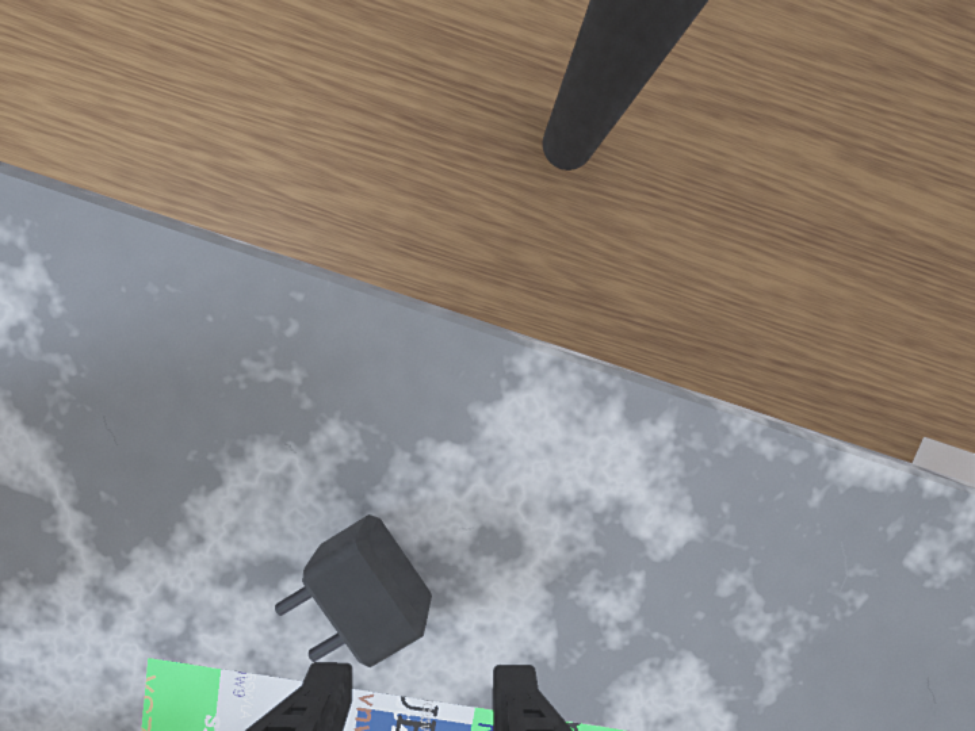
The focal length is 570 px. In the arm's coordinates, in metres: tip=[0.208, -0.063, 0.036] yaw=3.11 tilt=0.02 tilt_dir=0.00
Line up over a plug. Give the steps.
Plug: pixel (363, 593)
Spot straight below the gripper: (447, 538)
Error right in the picture ≈ -0.024 m
Error up in the picture ≈ -0.007 m
Picture right, in the arm's axes = (cos(yaw), sin(yaw)) = (cos(3.11), sin(3.11)) = (-1.000, 0.032)
Picture up, in the arm's axes = (-sin(yaw), cos(yaw)) = (-0.032, -1.000)
Move = error right × picture right + error up × picture up = -0.024 × (-1.000, 0.032) + (-0.007) × (-0.032, -1.000) = (0.024, 0.006) m
New position = tip + move = (0.208, -0.063) + (0.024, 0.006) = (0.232, -0.057) m
Length of the move = √(0.024² + 0.006²) = 0.025 m
Lined up to begin with (within 0.02 m)? 0.025 ≥ 0.02, so no
